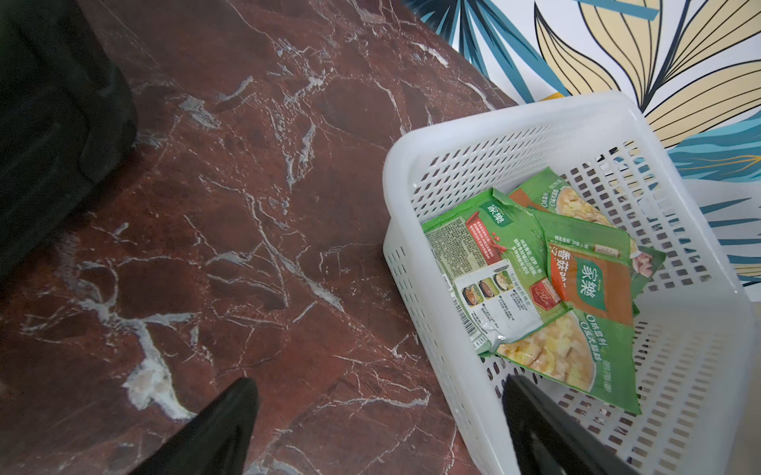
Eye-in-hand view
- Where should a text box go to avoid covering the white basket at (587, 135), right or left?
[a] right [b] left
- [b] left
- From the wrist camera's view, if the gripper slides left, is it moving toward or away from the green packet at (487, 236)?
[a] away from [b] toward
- [a] away from
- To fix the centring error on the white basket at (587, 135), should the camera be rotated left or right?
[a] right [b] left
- [a] right
